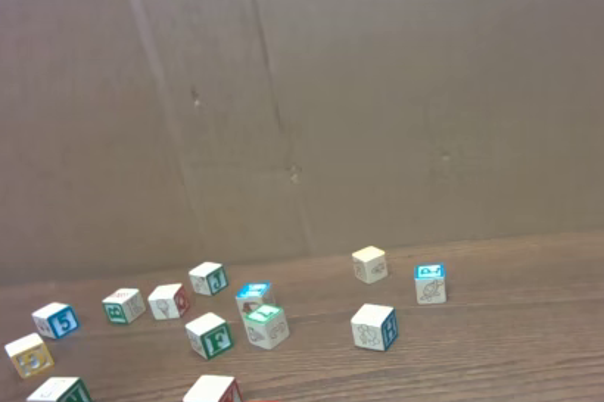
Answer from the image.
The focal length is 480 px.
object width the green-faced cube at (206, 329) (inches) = 1.4
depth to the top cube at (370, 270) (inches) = 21.6
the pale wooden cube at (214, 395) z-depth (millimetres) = 365
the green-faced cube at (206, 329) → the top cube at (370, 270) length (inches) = 7.5
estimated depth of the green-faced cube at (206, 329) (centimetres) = 45.6
